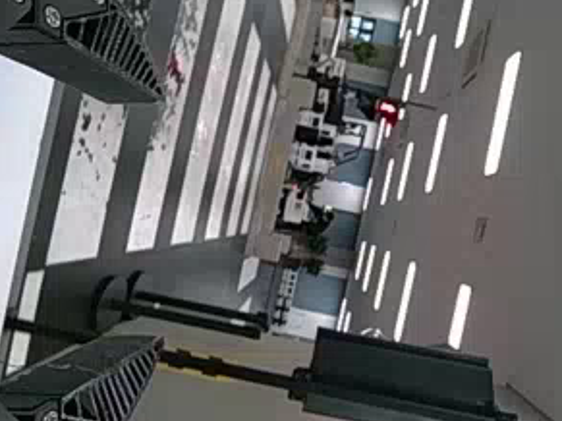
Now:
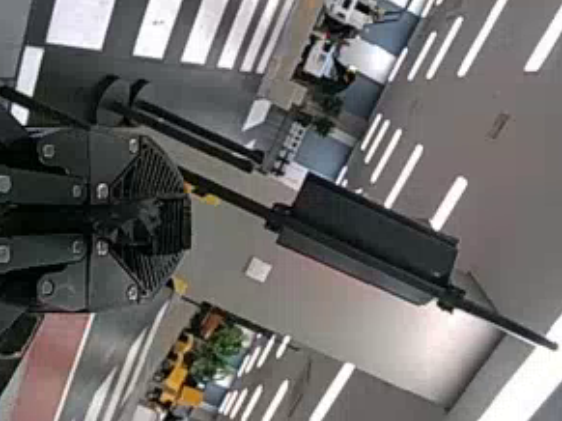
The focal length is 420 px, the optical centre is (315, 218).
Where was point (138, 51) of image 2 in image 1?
[130, 247]
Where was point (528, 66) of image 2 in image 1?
[487, 170]
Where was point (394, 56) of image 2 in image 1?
[363, 187]
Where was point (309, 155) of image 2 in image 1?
[306, 297]
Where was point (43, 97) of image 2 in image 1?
[45, 316]
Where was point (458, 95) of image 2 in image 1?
[431, 209]
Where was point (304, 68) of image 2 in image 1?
[283, 218]
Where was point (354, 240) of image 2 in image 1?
[384, 388]
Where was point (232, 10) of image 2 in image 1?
[210, 188]
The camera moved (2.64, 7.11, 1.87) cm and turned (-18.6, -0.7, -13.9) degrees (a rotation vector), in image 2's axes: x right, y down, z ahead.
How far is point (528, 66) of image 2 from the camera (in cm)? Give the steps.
Match in image 1: (487, 170)
Lens distortion: small
Corrected for the turn = (487, 170) rotated by (18.6, 0.7, 13.9) degrees = (531, 71)
Shift in y = 71 - 66 = 5 px, too small to triangulate
Depth by eye ≈ 398.8 cm
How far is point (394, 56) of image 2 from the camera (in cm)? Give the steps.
Match in image 1: (363, 187)
Lens distortion: small
Corrected for the turn = (363, 187) rotated by (18.6, 0.7, 13.9) degrees = (396, 57)
Shift in x = 396 - 394 = 2 px, too small to triangulate
Depth by eye ≈ 1274.2 cm
